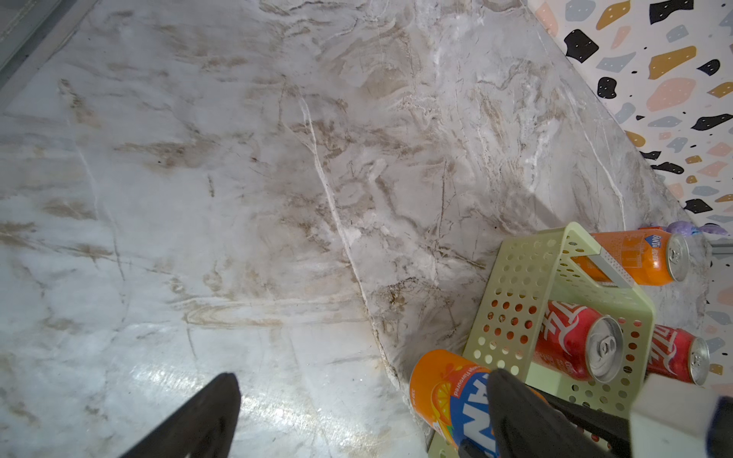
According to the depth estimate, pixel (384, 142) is 28 centimetres from the camera.
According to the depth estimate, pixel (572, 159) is 42 centimetres from the camera.
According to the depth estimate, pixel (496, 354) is 27 centimetres from the camera.
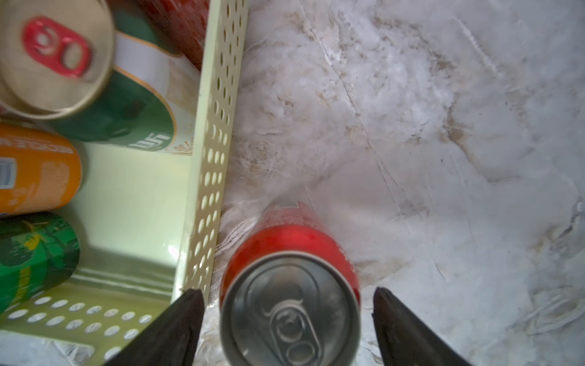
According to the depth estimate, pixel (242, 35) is 18 centimetres from the camera.
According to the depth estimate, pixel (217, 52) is 11 centimetres from the camera.
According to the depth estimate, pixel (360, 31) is 19 centimetres from the camera.
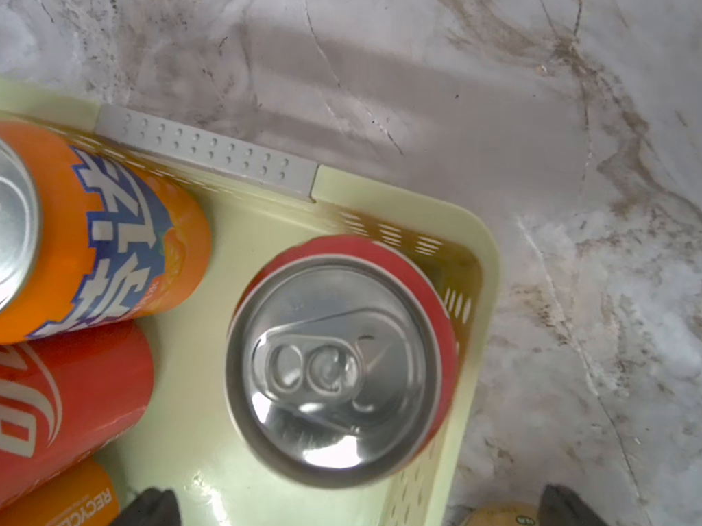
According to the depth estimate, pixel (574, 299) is 22 centimetres from the camera.
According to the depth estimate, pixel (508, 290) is 22 centimetres from the camera.
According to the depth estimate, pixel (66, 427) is 18 centimetres from the camera.
